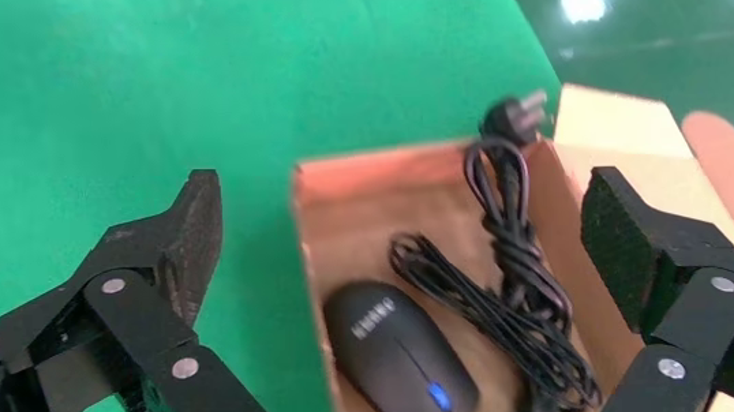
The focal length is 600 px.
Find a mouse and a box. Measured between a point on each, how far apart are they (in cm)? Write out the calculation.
Mouse: pixel (394, 355), depth ≈ 33.1 cm
Box: pixel (370, 195), depth ≈ 42.3 cm
Offset in the image plane ≈ 8.5 cm
Depth offset = 42.3 − 33.1 = 9.2 cm
Distance = √(offset in the image plane² + depth offset²) = √(8.5² + 9.2²) = 12.5 cm
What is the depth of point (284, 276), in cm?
38.1
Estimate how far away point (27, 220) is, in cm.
37.2
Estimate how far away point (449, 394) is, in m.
0.328
